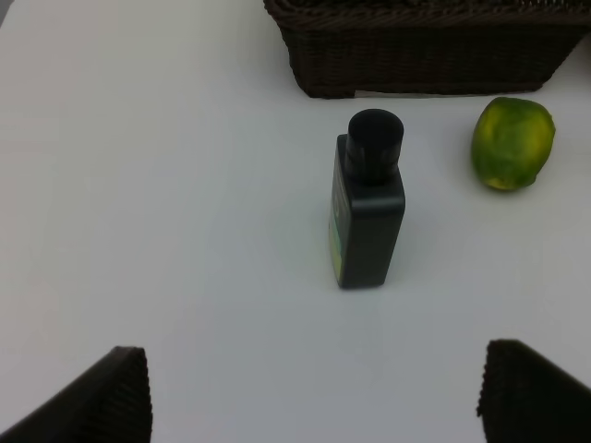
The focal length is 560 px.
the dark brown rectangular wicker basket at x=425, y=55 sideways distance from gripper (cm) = 10.6 right
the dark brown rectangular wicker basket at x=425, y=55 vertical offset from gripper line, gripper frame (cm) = 1.9 up
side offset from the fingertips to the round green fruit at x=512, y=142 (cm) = 16.2 right
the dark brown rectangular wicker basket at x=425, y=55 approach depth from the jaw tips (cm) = 40.0
